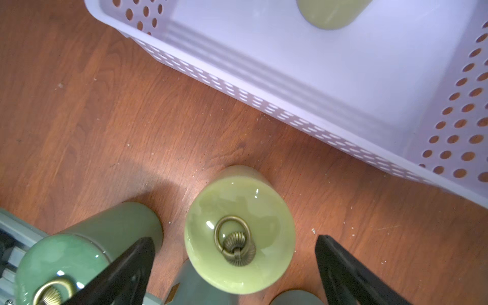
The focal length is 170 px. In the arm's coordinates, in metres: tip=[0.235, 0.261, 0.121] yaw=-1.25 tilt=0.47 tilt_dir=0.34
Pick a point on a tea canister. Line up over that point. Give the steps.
Tea canister: pixel (239, 229)
Going straight down, the gripper lands at: (237, 234)
Offset right in the image ≈ 0.001 m
Offset up in the image ≈ 0.002 m
Image right, in the arm's axes = (cos(yaw), sin(yaw)) = (cos(-1.25), sin(-1.25)) = (0.315, -0.949)
Image up, in the arm's axes = (-sin(yaw), cos(yaw)) = (0.949, 0.315)
Move = offset right × image right + offset up × image up = 0.001 × (0.315, -0.949) + 0.002 × (0.949, 0.315) = (0.002, 0.000) m
Target = tip + move = (0.235, 0.261) + (0.002, 0.000) = (0.237, 0.261) m
Distance to move = √(0.002² + 0.000²) = 0.002 m
Already lined up (within 0.02 m)? 0.002 < 0.02, so yes
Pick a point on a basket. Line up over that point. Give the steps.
Basket: pixel (238, 87)
Going straight down, the gripper lands at: (237, 234)
Offset right in the image ≈ 0.000 m
Offset up in the image ≈ 0.093 m
Image right, in the arm's axes = (cos(yaw), sin(yaw)) = (cos(-1.25), sin(-1.25)) = (0.315, -0.949)
Image up, in the arm's axes = (-sin(yaw), cos(yaw)) = (0.949, 0.315)
Move = offset right × image right + offset up × image up = 0.000 × (0.315, -0.949) + 0.093 × (0.949, 0.315) = (0.088, 0.029) m
Target = tip + move = (0.235, 0.261) + (0.088, 0.029) = (0.323, 0.290) m
Distance to move = √(0.088² + 0.029²) = 0.093 m
Already lined up (within 0.02 m)? 0.093 ≥ 0.02, so no
